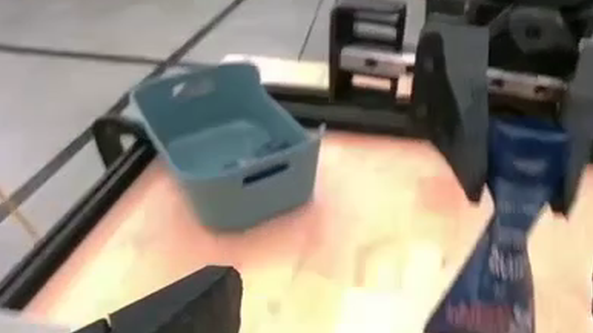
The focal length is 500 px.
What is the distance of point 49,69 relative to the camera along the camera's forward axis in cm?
277.4

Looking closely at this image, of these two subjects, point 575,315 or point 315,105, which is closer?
point 575,315

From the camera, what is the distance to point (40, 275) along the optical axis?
0.448m

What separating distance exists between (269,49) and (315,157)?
243.7 centimetres

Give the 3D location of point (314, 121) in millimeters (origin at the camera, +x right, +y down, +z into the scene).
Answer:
(24, -54, 618)

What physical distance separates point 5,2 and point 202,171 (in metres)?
3.743

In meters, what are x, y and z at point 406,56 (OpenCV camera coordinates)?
(0.054, -0.054, 0.242)

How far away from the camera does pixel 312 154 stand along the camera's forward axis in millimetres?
473

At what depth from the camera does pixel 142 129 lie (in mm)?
588

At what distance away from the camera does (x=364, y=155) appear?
0.565m

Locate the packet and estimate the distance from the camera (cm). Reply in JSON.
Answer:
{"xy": [498, 252], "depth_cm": 16.7}

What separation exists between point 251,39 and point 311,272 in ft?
8.742

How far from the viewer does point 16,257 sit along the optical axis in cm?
166.0

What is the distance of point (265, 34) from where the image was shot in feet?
9.797

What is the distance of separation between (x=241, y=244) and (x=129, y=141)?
21.2 centimetres

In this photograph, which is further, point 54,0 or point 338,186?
point 54,0

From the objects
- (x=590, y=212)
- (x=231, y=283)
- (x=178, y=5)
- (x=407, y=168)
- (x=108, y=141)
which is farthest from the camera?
(x=178, y=5)

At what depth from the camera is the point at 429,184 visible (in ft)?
1.691
